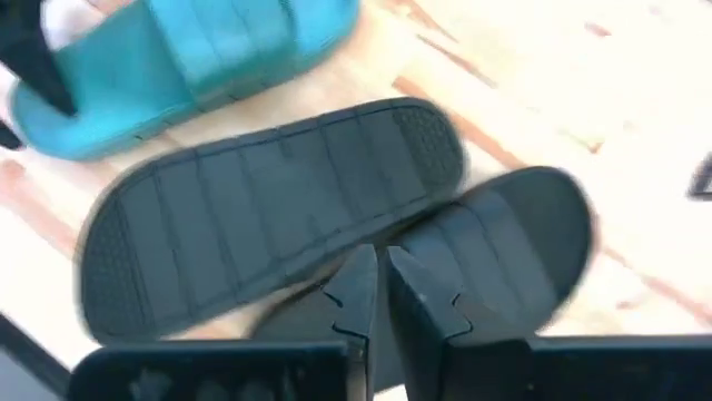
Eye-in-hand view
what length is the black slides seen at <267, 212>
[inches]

About 9.6 in.

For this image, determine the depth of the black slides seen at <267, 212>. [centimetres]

Roughly 21.1 cm.

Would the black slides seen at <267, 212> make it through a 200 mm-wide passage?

Yes.

